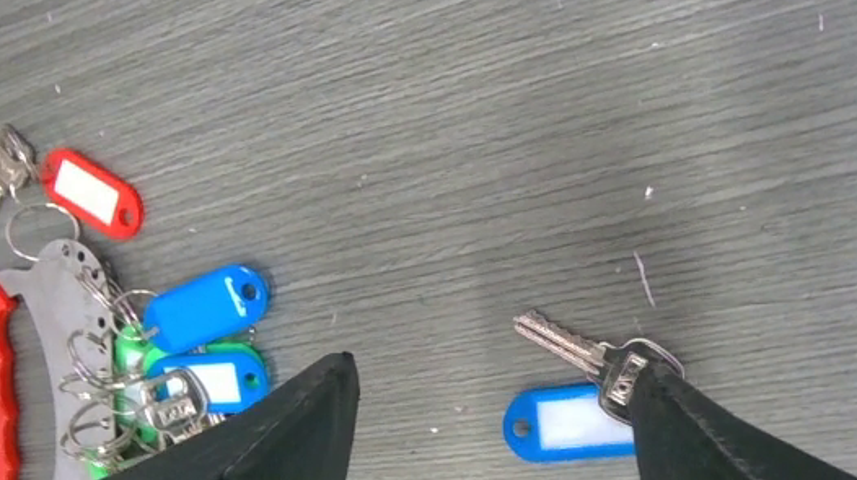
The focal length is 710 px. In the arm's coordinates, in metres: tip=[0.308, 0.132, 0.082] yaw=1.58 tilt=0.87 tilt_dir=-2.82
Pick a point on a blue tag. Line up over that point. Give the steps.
Blue tag: at (233, 378)
Spot straight below the gripper: (572, 340)
Gap right in the picture ~ -0.120 m
Gap up in the picture ~ -0.017 m
Picture right, in the arm's axes = (cos(yaw), sin(yaw)) = (cos(1.58), sin(1.58)) = (-0.009, 1.000)
Picture up, in the arm's axes = (-sin(yaw), cos(yaw)) = (-1.000, -0.009)
Move = gap right * picture right + gap up * picture up = -0.120 * (-0.009, 1.000) + (-0.017) * (-1.000, -0.009) = (0.018, -0.120) m
Target = tip + move = (0.308, 0.132) + (0.018, -0.120) = (0.326, 0.012) m
Distance to move = sqrt(0.018**2 + (-0.120)**2) = 0.121 m
Lined up before moving (within 0.02 m)? 0.121 >= 0.02, so no
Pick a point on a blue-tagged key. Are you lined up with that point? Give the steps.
Blue-tagged key: at (210, 308)
Spot straight below the gripper: (572, 340)
Gap right in the picture ~ -0.125 m
Gap up in the picture ~ 0.008 m
Picture right, in the arm's axes = (cos(yaw), sin(yaw)) = (cos(1.58), sin(1.58)) = (-0.009, 1.000)
Picture up, in the arm's axes = (-sin(yaw), cos(yaw)) = (-1.000, -0.009)
Move = gap right * picture right + gap up * picture up = -0.125 * (-0.009, 1.000) + 0.008 * (-1.000, -0.009) = (-0.007, -0.125) m
Target = tip + move = (0.308, 0.132) + (-0.007, -0.125) = (0.301, 0.007) m
Distance to move = sqrt((-0.007)**2 + (-0.125)**2) = 0.125 m
Lined up (within 0.02 m)? 0.125 >= 0.02, so no
